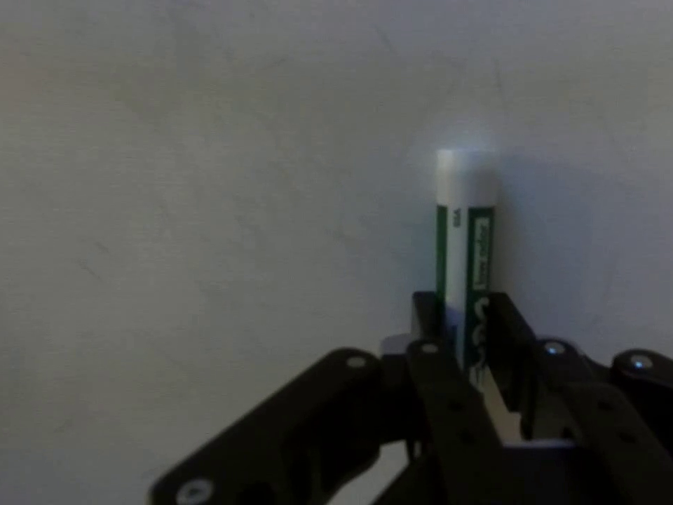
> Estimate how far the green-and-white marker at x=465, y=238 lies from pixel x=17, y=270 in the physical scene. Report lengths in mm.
~159 mm
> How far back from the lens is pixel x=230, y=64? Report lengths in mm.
~167 mm
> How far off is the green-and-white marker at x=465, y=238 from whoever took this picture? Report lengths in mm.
~150 mm
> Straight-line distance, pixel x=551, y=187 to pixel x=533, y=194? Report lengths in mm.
~6 mm
